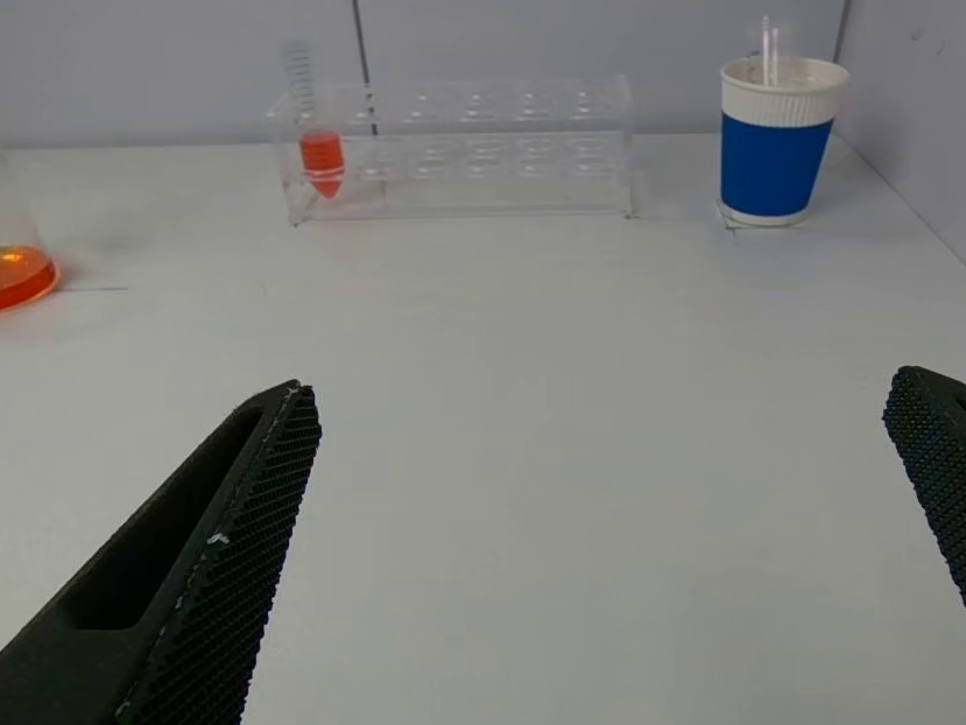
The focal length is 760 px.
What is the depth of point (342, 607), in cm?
26.8
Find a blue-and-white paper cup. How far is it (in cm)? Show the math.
Pixel: (778, 118)
Opposite edges: (783, 224), (784, 60)
Size in the image = √((784 − 783)² + (224 − 60)²) = 164 px
Physical size ≈ 10.6 cm
Distance from the camera = focal length × physical size ÷ size in the image = 760 × 10.6 ÷ 164 = 49.1 cm
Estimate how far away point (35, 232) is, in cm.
44.8
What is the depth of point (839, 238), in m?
0.493
